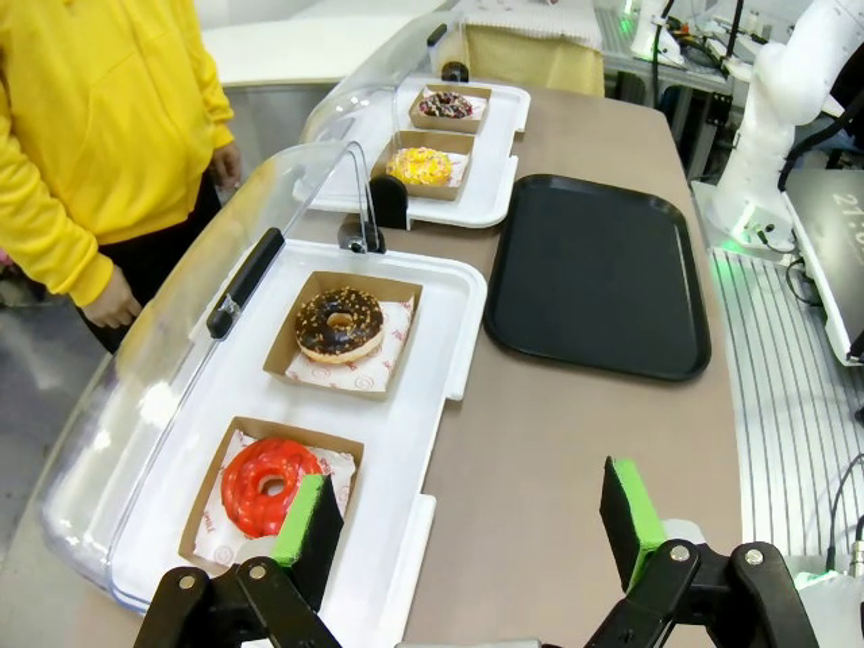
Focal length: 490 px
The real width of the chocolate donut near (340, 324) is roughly 9.4cm.
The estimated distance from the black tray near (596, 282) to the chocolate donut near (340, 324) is 31.3cm.
